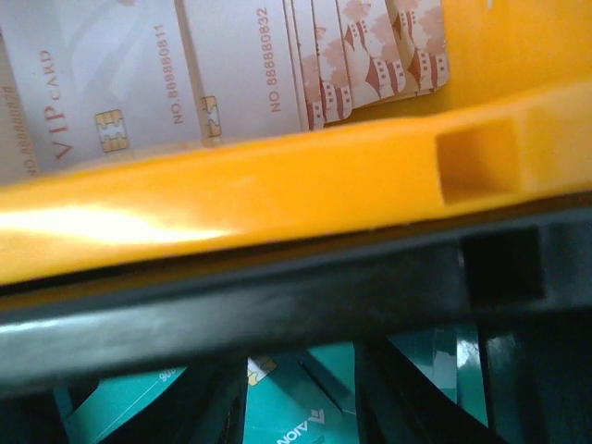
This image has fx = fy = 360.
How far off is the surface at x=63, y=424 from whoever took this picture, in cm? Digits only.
11.7
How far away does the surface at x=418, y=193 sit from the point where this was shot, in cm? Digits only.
4.2
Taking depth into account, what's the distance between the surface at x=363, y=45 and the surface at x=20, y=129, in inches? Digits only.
3.8
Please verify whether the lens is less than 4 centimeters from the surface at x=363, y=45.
No
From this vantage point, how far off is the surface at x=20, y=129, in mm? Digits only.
101
